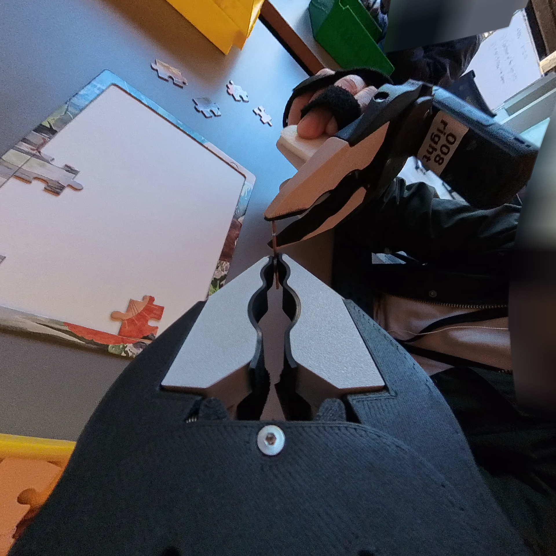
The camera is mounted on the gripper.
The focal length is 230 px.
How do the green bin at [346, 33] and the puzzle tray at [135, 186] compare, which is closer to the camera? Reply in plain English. Comparing the green bin at [346, 33] and the puzzle tray at [135, 186], the smaller distance from the camera belongs to the puzzle tray.
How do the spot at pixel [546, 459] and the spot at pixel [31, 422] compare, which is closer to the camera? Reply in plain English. Comparing the spot at pixel [546, 459] and the spot at pixel [31, 422], the smaller distance from the camera belongs to the spot at pixel [31, 422].
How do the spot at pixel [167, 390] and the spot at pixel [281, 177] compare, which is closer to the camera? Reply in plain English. Comparing the spot at pixel [167, 390] and the spot at pixel [281, 177], the smaller distance from the camera belongs to the spot at pixel [167, 390].
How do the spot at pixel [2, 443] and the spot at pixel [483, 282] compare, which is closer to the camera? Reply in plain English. Comparing the spot at pixel [2, 443] and the spot at pixel [483, 282], the smaller distance from the camera belongs to the spot at pixel [2, 443].
